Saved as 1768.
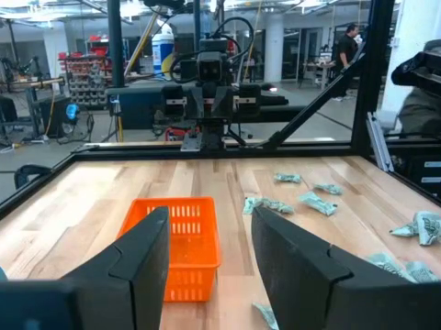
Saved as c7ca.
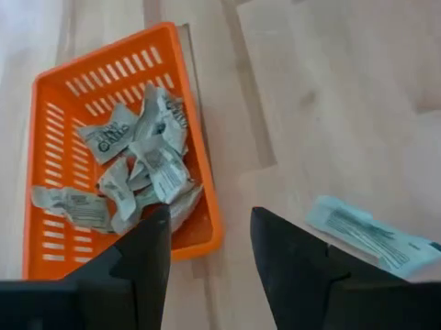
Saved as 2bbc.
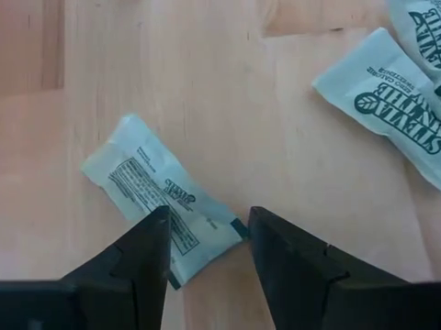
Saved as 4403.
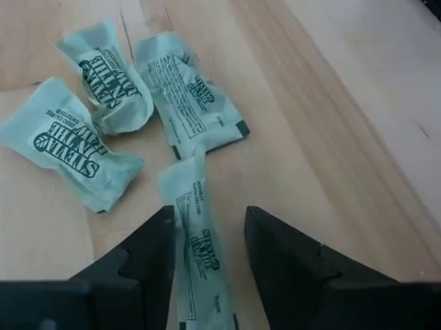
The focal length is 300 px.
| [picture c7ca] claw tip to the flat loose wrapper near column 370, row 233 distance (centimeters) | 10.5 |
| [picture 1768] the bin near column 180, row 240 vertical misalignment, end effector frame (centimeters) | down by 13.4 |
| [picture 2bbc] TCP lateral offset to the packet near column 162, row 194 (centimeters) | left by 1.8 |
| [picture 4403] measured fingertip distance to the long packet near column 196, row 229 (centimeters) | 0.9 |
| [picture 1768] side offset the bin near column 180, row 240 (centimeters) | left by 1.5 |
